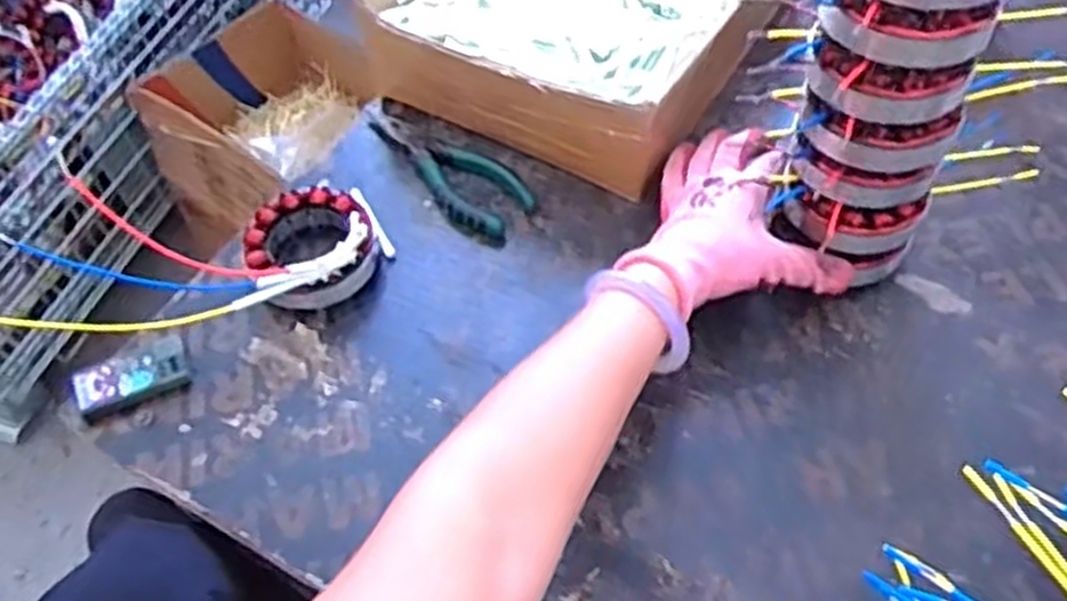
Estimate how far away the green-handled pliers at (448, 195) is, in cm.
66.8
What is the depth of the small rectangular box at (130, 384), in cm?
57.8
